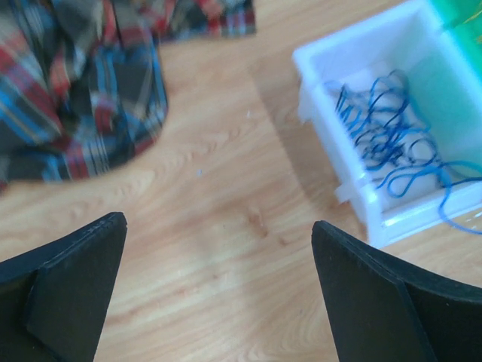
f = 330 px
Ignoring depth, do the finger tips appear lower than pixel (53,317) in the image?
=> no
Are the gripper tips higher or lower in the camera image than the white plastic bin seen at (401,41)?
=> lower
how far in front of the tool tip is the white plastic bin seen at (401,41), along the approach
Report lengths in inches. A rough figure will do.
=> about 8 in
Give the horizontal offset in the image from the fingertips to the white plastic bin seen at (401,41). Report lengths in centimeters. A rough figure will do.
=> right by 16 cm
